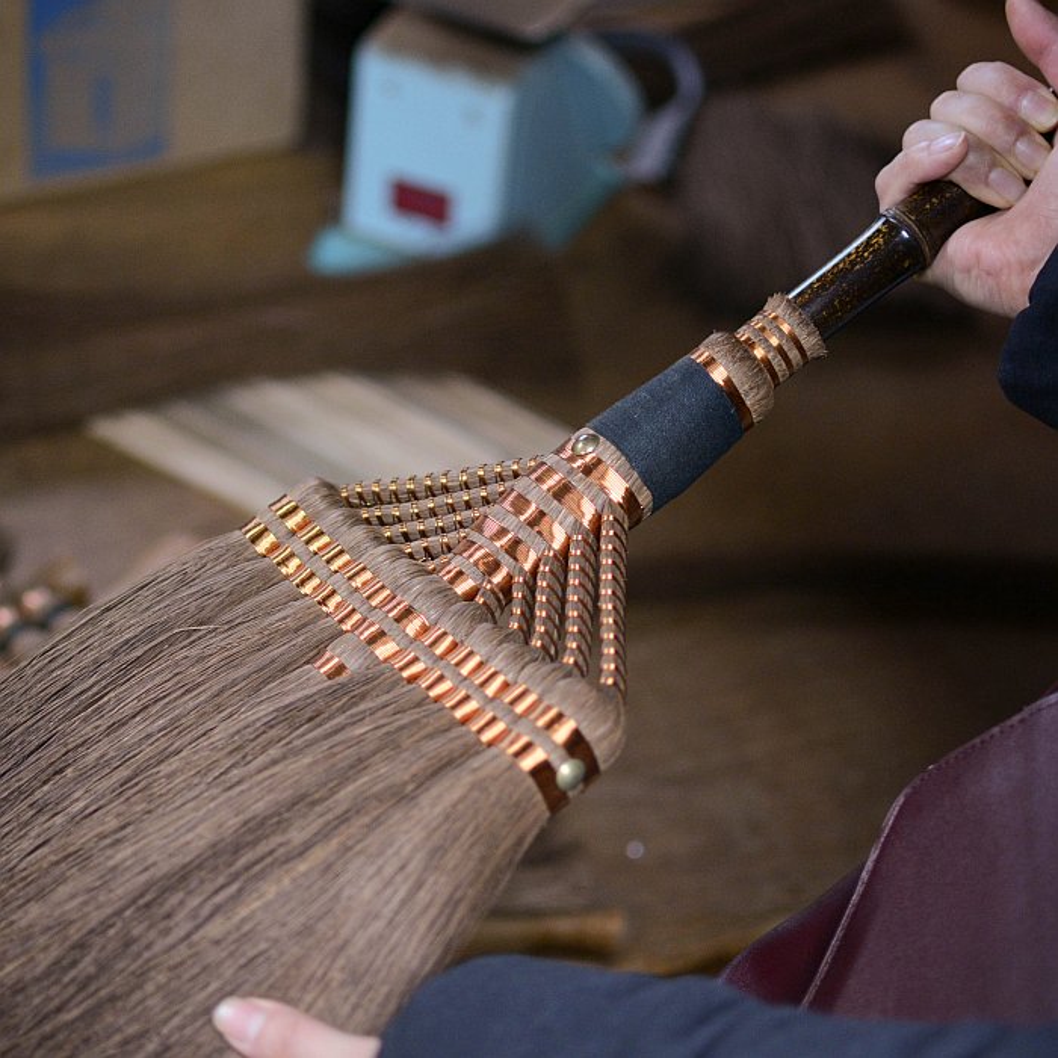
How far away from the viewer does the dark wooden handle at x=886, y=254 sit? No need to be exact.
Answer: 78 cm
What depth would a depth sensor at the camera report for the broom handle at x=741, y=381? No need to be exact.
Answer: 74 cm
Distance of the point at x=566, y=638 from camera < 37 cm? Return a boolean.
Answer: False
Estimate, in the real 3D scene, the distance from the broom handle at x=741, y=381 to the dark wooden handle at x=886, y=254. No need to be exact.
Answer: 9 cm
